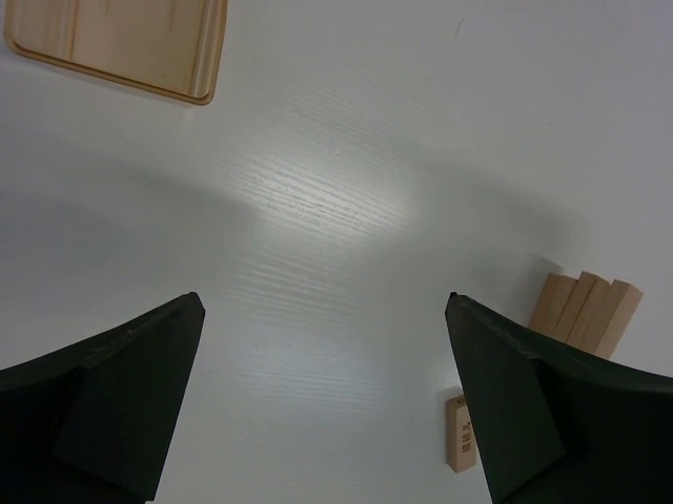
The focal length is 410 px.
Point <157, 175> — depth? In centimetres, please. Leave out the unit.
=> 24.8
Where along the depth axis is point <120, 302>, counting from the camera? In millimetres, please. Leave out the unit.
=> 255
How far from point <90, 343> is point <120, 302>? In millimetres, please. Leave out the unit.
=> 178
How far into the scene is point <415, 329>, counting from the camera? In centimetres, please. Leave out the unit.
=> 35.1
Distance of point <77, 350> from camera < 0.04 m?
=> Nope.
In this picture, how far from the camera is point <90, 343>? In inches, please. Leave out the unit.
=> 3.8
